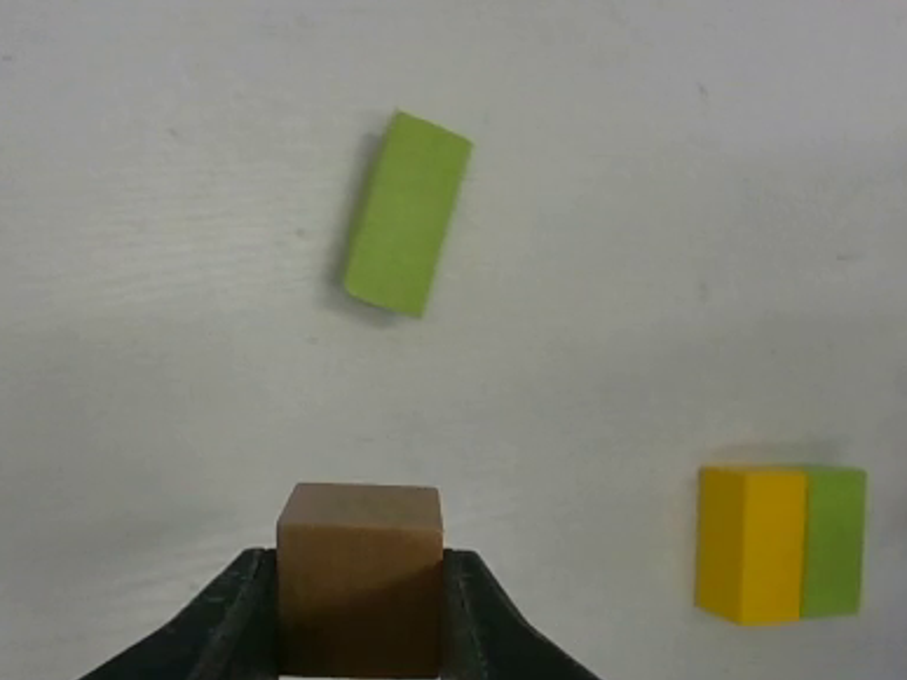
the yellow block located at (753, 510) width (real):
1.3 inches
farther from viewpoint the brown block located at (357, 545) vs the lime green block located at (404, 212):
the lime green block
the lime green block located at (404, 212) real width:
1.0 inches
